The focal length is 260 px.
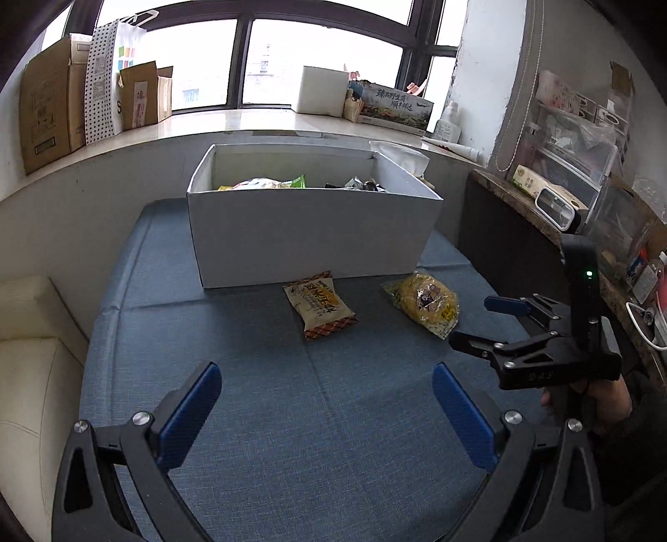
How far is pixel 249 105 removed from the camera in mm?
770

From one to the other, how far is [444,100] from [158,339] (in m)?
1.109

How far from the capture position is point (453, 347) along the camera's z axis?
20.1cm

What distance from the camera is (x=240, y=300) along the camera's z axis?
27.3 cm

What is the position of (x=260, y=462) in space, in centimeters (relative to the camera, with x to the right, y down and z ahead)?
(-5.3, 13.3, 15.9)

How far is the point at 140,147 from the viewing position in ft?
1.091

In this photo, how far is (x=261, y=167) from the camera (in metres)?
0.381

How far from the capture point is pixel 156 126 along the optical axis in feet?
1.542

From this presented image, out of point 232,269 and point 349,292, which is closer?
point 232,269

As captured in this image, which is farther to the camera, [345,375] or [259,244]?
[259,244]

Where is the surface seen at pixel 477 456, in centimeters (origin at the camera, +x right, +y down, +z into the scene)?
(4.9, 5.6, 6.1)

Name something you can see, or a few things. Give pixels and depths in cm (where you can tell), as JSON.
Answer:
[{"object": "white box", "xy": [309, 234], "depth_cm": 26.4}, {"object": "dotted bag", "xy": [109, 79]}, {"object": "cream cushion", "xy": [29, 355]}, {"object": "cluttered shelf", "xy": [584, 196]}, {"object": "yellow round-cake packet", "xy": [425, 301], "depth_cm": 29.3}, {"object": "blue cloth table", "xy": [292, 396], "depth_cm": 20.6}]

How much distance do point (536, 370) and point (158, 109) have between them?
95.1cm

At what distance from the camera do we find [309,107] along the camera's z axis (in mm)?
702

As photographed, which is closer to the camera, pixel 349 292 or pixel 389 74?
pixel 349 292

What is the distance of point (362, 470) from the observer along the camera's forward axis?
0.166 m

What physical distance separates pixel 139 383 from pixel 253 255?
17.8 centimetres

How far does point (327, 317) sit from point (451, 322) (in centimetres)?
14.9
